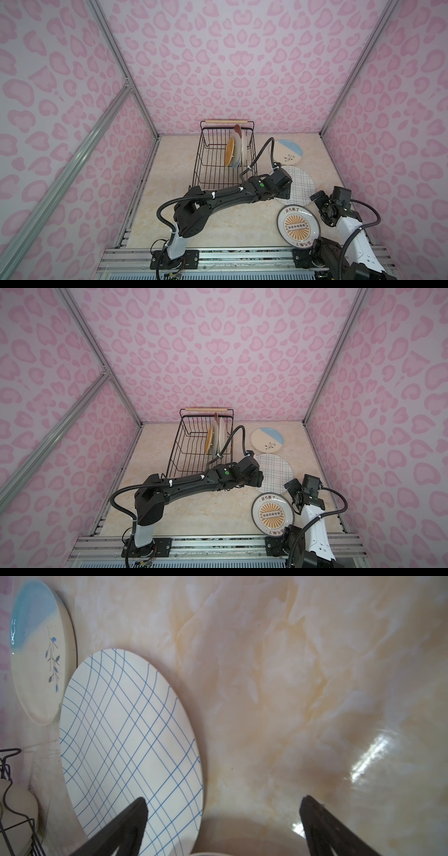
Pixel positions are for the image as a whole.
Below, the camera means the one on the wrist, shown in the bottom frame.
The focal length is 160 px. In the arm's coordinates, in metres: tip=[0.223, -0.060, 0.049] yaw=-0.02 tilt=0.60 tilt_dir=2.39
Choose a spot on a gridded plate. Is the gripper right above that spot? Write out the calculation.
Gridded plate: pixel (130, 746)
Where the gripper would land: (243, 777)
Offset right in the image ≈ -0.134 m
Offset up in the image ≈ 0.011 m
Image right, in the arm's axes = (cos(yaw), sin(yaw)) = (cos(-0.02), sin(-0.02)) = (1.000, -0.020)
Image up, in the arm's axes = (-sin(yaw), cos(yaw)) = (0.020, 1.000)
Move = offset right · image right + offset up · image up = -0.134 · (1.000, -0.020) + 0.011 · (0.020, 1.000) = (-0.134, 0.014) m
Target = tip + move = (0.223, -0.060) + (-0.134, 0.014) = (0.089, -0.046) m
Distance to move = √((-0.134)² + 0.014²) = 0.135 m
Lined up (within 0.02 m)? 0.135 ≥ 0.02, so no
